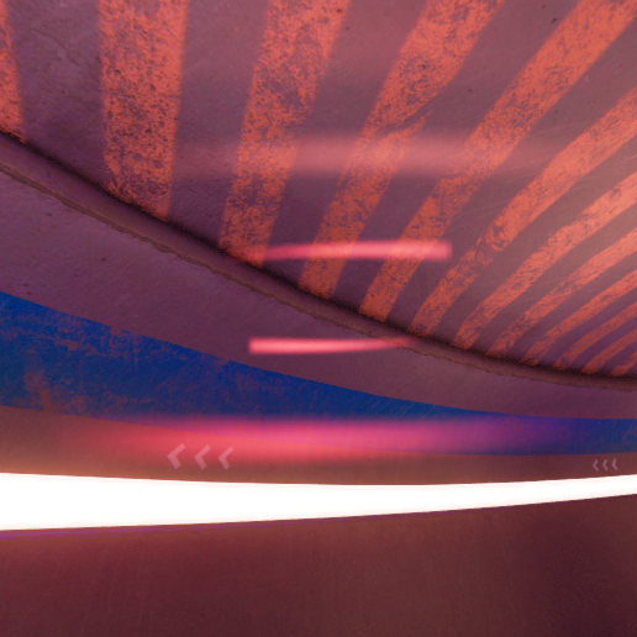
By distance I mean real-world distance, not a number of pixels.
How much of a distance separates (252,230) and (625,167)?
255 inches

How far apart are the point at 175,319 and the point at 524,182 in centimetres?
645

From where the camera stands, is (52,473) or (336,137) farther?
(52,473)

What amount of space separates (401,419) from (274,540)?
459 cm

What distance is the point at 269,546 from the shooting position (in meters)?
8.51

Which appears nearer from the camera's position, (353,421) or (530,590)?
(353,421)

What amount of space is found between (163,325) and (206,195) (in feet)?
7.48

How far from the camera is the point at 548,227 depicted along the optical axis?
7.77 metres

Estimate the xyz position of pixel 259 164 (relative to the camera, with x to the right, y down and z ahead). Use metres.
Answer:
(-0.86, -2.29, 5.81)

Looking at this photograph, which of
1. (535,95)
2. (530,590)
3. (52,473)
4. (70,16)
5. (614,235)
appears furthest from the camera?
(530,590)

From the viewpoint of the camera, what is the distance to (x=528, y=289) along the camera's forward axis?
959 centimetres

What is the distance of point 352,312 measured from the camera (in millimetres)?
8756

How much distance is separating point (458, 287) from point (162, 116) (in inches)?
272

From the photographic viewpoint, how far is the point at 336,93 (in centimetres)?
508

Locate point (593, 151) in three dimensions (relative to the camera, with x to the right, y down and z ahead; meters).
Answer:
(4.49, -2.74, 6.16)

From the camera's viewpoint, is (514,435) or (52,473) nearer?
(52,473)

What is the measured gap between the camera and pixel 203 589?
7415mm

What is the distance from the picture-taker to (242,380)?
8.20 m

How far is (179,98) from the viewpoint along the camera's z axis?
4.90 meters

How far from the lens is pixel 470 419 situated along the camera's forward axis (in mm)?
12625

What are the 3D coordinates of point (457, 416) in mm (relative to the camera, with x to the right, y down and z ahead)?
(4367, 3051, 12300)

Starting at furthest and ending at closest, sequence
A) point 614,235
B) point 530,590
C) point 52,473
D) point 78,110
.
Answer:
1. point 530,590
2. point 614,235
3. point 52,473
4. point 78,110

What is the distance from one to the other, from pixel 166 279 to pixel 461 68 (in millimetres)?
5128
